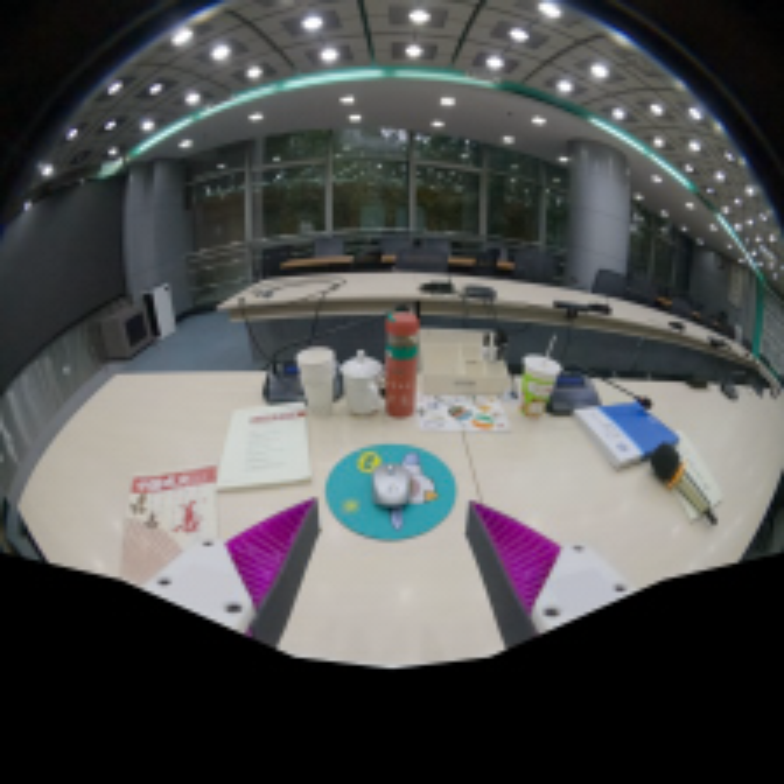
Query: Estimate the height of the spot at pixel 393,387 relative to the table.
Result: around 74 mm
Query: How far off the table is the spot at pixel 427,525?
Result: around 0 mm
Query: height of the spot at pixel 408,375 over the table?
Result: around 104 mm
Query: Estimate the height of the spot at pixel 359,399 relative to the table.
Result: around 47 mm
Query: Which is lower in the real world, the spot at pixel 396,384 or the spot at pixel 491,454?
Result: the spot at pixel 491,454
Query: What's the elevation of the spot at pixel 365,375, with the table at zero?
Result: around 107 mm
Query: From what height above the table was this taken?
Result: around 399 mm
